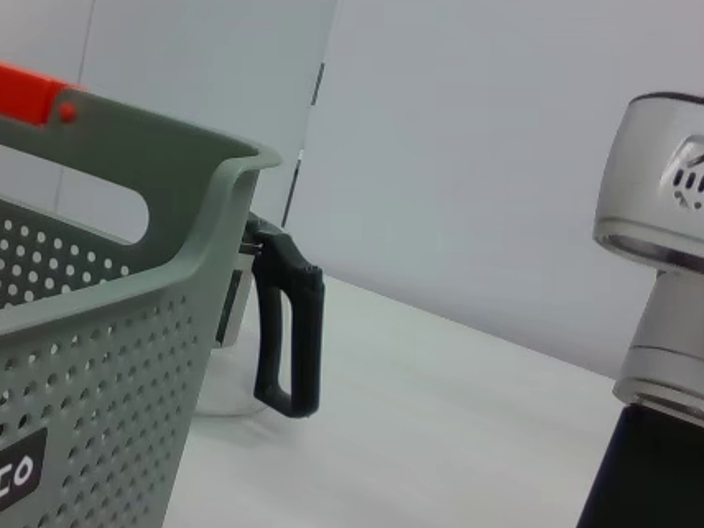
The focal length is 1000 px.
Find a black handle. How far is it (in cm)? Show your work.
Location: (282, 268)
Endpoints: (285, 235), (291, 417)
Size in the image = √((291 − 285)² + (417 − 235)²) = 182 px
Physical size ≈ 11.0 cm
Depth = focal length × physical size / size in the image = 1000 × 11.0 / 182 = 60.4 cm
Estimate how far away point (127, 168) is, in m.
0.458
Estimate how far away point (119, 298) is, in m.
0.302
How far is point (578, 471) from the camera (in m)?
0.671
